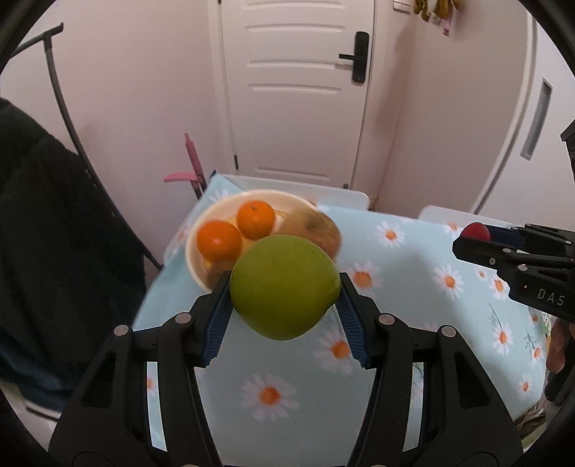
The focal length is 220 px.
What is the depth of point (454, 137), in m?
0.462
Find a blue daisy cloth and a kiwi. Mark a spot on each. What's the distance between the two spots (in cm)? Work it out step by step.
Blue daisy cloth: at (290, 402), depth ≈ 17.5 cm
Kiwi: at (310, 224), depth ≈ 23.1 cm
Offset in the image plane ≈ 19.1 cm
Depth offset = 23.1 - 17.5 = 5.6 cm
Distance = √(offset in the image plane² + depth offset²) = √(19.1² + 5.6²) = 19.9 cm
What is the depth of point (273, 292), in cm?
7.9
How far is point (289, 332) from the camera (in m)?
0.083
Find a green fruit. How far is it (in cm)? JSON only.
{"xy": [284, 282], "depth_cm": 8.1}
